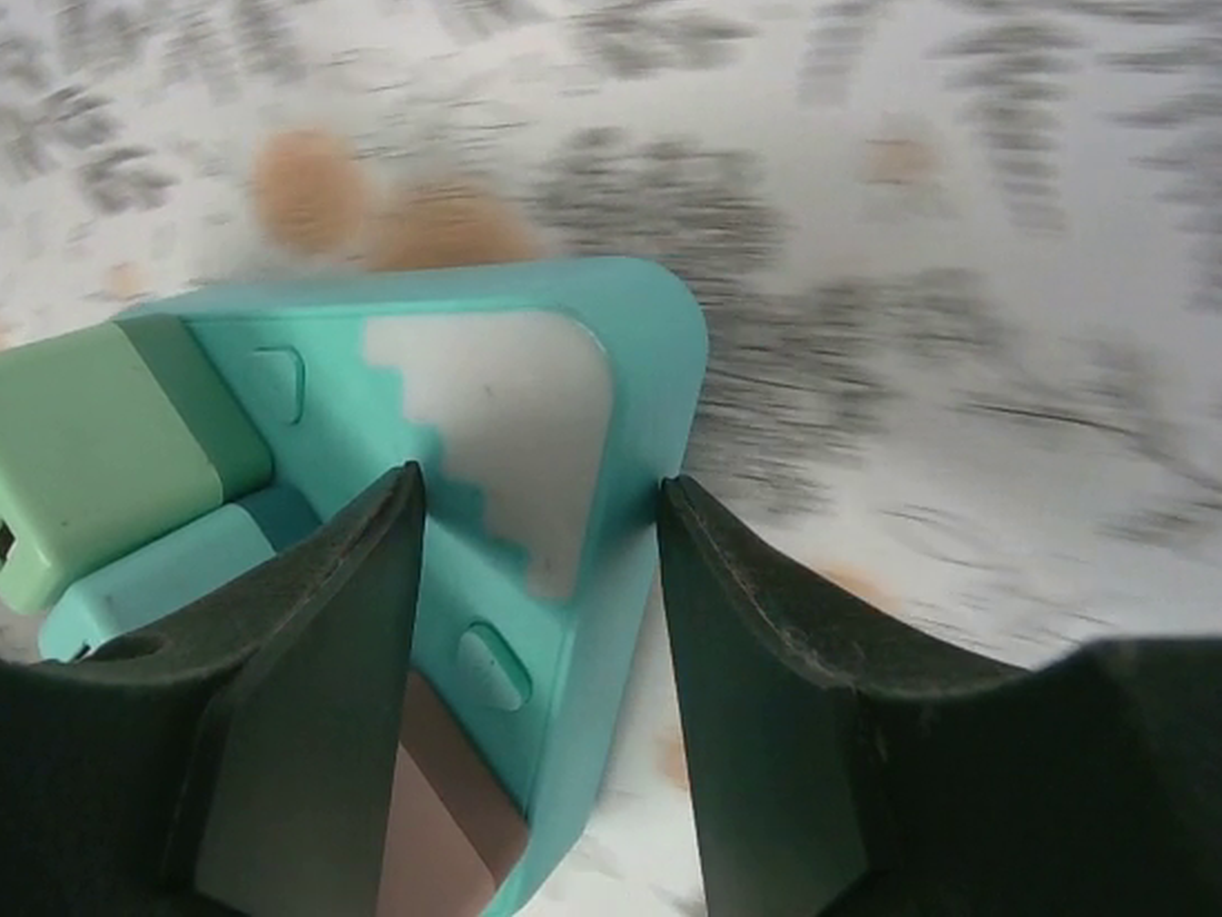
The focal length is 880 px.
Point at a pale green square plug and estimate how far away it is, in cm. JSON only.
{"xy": [67, 450], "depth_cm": 14.4}
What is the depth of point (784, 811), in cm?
7.0
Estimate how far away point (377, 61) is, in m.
0.190
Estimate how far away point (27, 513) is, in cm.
13.6
